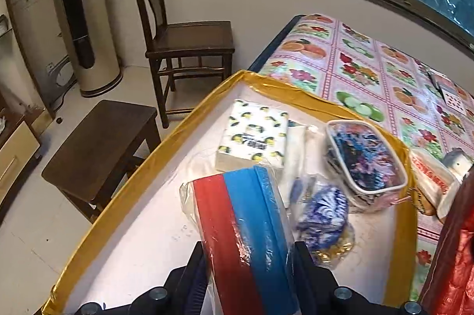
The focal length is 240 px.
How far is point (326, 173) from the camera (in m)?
0.242
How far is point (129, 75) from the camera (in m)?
1.612
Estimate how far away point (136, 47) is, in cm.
150.5
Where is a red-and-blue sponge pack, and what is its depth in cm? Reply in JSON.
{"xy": [244, 242], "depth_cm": 11.3}
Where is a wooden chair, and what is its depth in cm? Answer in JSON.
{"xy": [184, 36], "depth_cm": 101.5}
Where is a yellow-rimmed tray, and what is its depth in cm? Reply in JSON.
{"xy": [404, 242], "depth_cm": 18.3}
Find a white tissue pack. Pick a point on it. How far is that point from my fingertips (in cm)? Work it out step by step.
Where the fingertips would meet: at (249, 248), depth ≈ 13.1 cm
White tissue pack: at (252, 135), depth ≈ 19.2 cm
Ahead = object depth - fingertip depth = 19.2 - 13.1 = 6.1 cm
Right of the fingertips ≈ 0.3 cm
Down from the fingertips ≈ -7.6 cm
Distance = √(ahead² + right² + down²) = √(6.1² + 0.3² + (-7.6)²) = 9.7 cm
